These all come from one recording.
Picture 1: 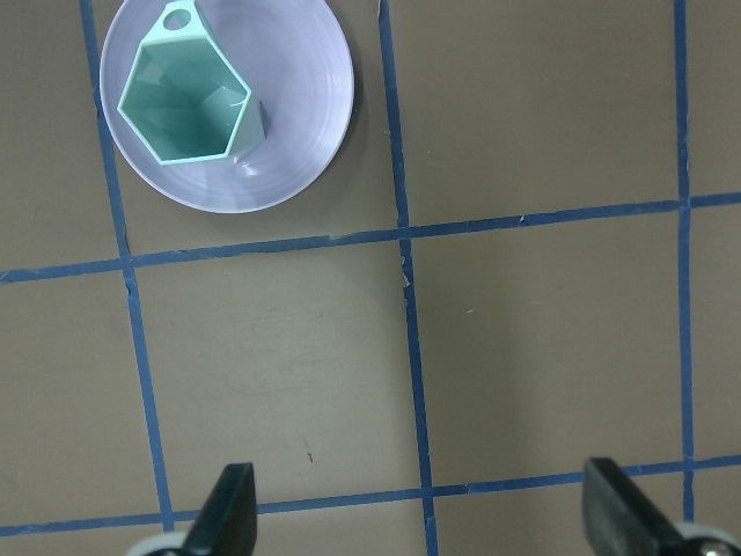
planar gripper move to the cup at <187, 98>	16.2 cm to the left, 17.4 cm up.
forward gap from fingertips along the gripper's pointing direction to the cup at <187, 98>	28.6 cm.
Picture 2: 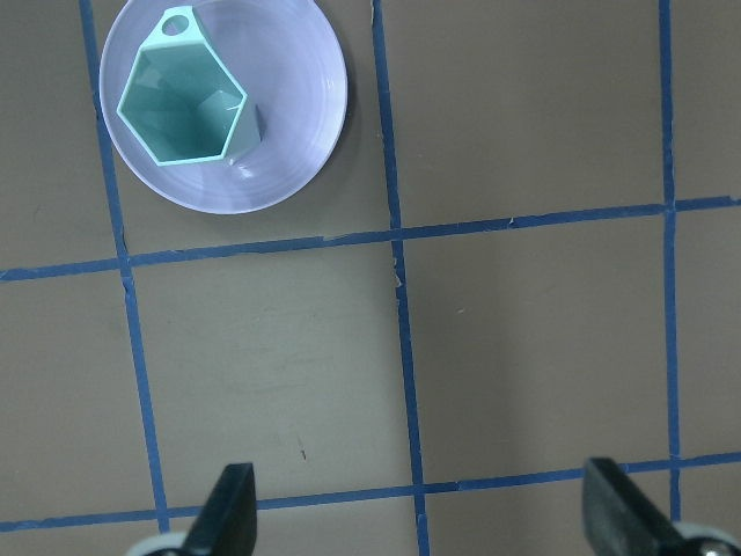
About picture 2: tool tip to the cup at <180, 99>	37.5 cm.
